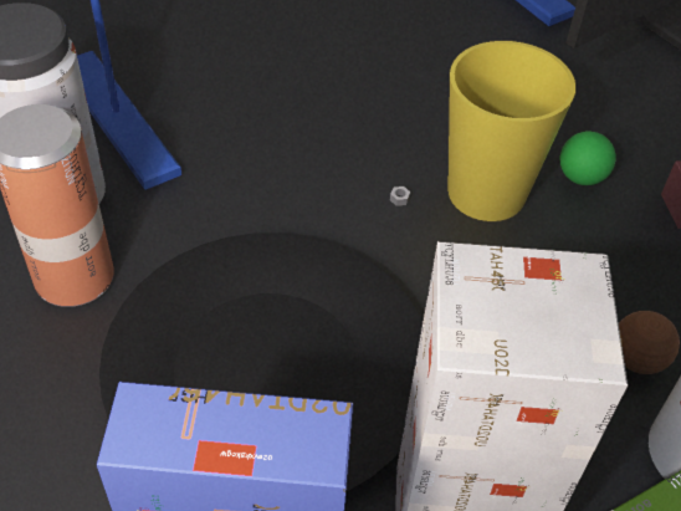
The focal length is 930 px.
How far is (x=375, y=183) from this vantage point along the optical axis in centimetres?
69.8

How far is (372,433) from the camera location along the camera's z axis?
54.7cm

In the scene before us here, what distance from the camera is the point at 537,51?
2.091 ft

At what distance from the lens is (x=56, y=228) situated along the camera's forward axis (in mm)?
551

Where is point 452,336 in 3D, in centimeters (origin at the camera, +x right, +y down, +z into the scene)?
(4.3, 3.1, 36.0)

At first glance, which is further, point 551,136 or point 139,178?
point 139,178

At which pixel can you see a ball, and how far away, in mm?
[648, 342], 569 mm

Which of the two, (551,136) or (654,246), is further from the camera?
(654,246)

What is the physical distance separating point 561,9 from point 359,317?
387mm

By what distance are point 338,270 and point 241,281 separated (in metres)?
0.065

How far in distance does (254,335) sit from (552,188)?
10.17 inches

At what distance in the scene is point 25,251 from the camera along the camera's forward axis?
22.72 inches

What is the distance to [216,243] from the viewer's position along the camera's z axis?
63.3 centimetres

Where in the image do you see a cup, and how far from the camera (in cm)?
(496,143), 60.9 cm

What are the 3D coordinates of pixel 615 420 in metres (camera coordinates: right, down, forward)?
(0.169, 0.101, 0.573)

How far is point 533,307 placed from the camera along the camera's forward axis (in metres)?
0.371

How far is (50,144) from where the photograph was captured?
0.519m

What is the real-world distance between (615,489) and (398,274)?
19.9 cm
